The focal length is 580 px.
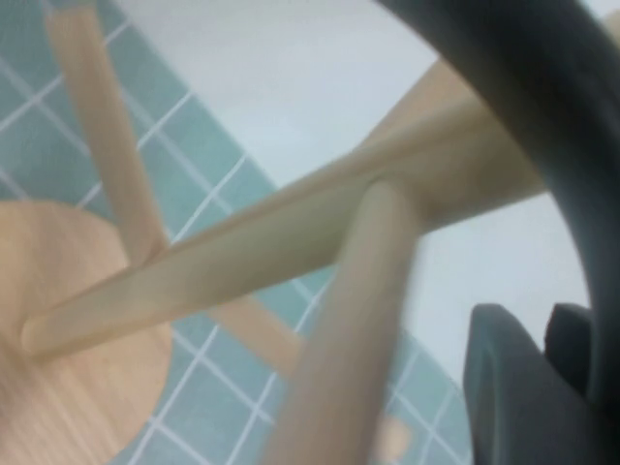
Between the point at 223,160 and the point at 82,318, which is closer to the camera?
the point at 82,318

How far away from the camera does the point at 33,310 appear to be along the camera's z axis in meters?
0.234

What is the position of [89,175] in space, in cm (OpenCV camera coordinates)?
(-10.0, -3.0, 27.8)

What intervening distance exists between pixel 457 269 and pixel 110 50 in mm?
221

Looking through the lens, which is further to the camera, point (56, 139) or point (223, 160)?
point (223, 160)

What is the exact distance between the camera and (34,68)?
0.273 m

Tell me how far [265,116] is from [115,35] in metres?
0.089

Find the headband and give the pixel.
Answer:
(524, 87)

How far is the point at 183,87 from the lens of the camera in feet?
1.100

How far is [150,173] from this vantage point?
306 millimetres

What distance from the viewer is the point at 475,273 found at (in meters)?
0.327

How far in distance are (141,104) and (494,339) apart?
0.260m

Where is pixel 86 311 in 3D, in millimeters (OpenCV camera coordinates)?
(-69, 23, 189)

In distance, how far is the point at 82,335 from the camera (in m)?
0.195

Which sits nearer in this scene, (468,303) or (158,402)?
(158,402)

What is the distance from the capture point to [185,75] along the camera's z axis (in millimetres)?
335

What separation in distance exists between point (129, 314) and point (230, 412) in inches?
5.85

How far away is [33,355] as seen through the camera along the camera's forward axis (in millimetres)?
227
